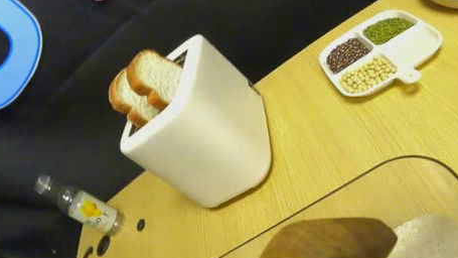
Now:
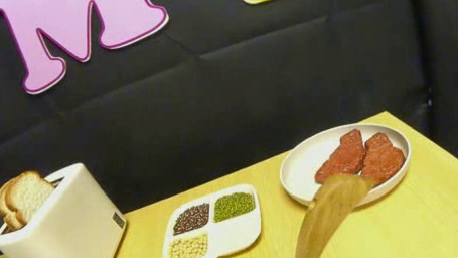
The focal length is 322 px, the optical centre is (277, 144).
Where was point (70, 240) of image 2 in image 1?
[226, 108]
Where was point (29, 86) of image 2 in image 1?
out of view
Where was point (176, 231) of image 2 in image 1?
[336, 69]
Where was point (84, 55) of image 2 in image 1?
out of view
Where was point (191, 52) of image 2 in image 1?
out of view
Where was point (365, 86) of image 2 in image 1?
out of view
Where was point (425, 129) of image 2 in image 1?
out of view
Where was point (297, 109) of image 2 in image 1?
out of view
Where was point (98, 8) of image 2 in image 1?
out of view
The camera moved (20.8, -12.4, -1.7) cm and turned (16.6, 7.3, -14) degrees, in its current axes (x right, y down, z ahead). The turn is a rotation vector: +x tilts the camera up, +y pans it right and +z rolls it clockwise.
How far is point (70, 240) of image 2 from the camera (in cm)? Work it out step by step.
Match in image 1: (226, 108)
Lens distortion: too large to triangulate
Depth ≈ 39.5 cm
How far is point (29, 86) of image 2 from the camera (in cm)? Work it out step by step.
Match in image 1: out of view, so can't triangulate
Depth ≈ 52.6 cm
